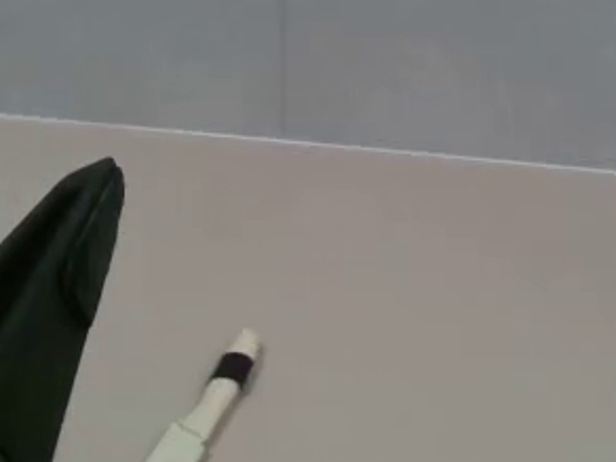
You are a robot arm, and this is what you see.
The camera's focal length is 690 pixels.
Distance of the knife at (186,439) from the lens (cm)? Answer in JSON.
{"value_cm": 39.4}
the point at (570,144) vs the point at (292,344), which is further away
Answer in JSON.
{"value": "point at (570,144)"}
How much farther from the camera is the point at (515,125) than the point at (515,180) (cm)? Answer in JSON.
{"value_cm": 13.4}
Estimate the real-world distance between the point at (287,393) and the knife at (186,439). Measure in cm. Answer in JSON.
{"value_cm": 6.9}
